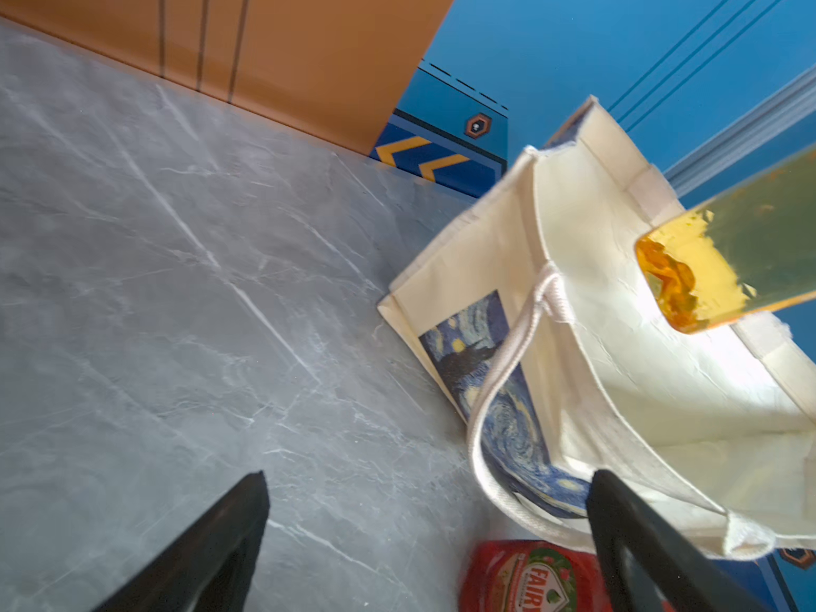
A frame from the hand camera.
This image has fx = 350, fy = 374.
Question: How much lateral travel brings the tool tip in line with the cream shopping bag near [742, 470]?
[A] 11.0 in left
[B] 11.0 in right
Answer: B

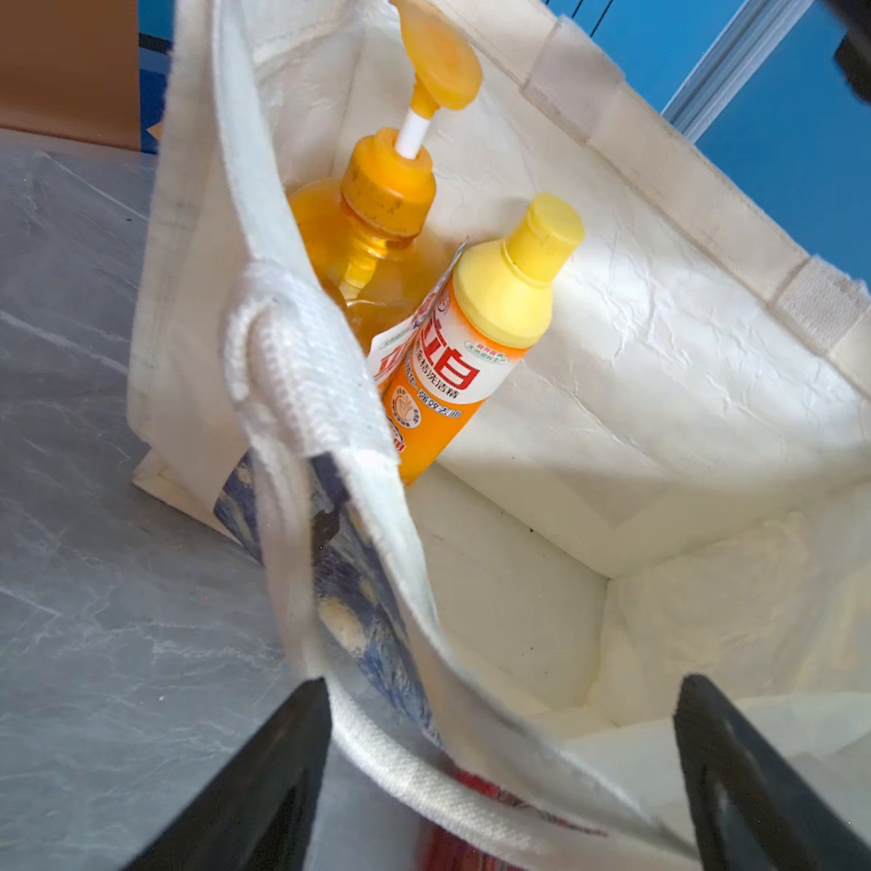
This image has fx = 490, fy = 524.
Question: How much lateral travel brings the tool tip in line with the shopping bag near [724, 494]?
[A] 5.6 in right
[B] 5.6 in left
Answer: A

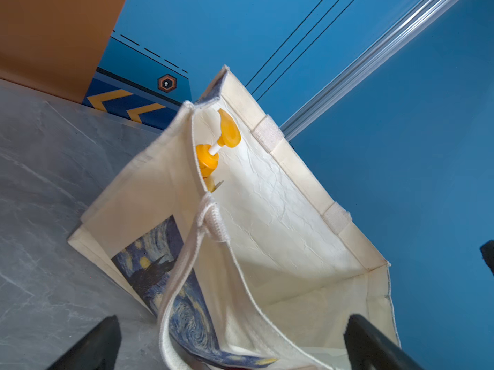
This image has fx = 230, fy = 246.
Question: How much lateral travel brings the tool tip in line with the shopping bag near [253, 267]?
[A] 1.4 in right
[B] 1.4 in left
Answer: A

